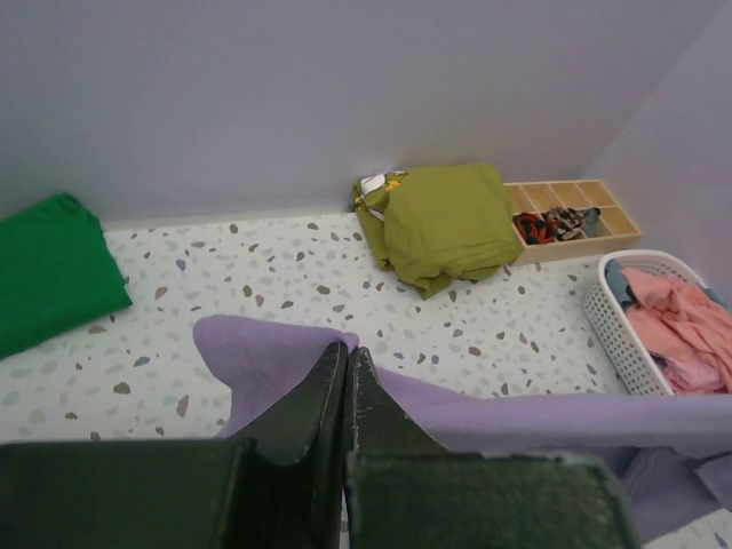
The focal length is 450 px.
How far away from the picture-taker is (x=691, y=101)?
0.793 m

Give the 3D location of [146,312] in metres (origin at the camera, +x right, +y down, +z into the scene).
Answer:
(-0.301, 0.046, 0.589)

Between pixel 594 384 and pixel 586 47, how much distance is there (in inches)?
21.32

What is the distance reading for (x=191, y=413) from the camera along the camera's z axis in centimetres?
53.2

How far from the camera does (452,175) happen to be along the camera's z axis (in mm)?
771

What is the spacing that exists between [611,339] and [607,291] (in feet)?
0.271

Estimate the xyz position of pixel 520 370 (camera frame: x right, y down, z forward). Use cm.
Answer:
(23.1, 14.3, 69.5)

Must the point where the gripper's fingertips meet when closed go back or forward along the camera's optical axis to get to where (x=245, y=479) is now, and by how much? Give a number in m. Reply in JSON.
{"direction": "back", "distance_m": 0.111}

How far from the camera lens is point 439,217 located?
0.703m

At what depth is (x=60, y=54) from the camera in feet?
1.549

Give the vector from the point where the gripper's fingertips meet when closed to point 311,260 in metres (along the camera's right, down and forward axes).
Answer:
(-0.090, -0.053, 0.562)

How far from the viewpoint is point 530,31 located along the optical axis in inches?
25.46

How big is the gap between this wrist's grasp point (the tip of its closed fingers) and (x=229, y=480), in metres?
0.115

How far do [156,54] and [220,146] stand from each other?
0.485 ft

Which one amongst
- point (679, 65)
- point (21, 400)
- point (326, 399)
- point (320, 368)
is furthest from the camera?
point (679, 65)

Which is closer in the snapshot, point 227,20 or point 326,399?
point 326,399

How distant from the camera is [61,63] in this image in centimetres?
47.9

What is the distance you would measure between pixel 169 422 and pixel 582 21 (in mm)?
798

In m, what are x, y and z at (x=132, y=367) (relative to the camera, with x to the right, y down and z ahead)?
(-0.296, 0.110, 0.543)

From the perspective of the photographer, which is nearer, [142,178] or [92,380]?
[92,380]

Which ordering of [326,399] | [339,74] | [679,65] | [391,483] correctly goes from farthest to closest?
[679,65] > [339,74] > [326,399] > [391,483]

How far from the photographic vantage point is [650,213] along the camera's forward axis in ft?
2.902

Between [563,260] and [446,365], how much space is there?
1.226 feet

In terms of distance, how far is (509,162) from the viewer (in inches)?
34.73

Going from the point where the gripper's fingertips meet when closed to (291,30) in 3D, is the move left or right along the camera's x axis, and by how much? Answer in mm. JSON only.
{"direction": "left", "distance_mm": 91}

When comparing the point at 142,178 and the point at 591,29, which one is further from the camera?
the point at 591,29

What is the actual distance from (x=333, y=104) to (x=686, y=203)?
674mm
